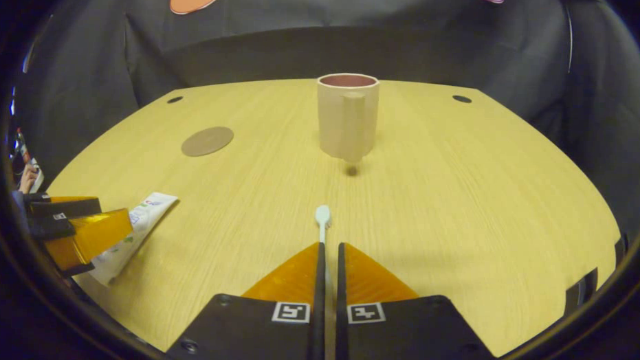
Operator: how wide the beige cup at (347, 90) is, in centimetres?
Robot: 6.8 centimetres
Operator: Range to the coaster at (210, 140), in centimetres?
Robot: 32.9 centimetres
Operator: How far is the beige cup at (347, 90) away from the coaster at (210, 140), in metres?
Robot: 0.253 metres
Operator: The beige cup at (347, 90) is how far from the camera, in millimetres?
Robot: 218 millimetres
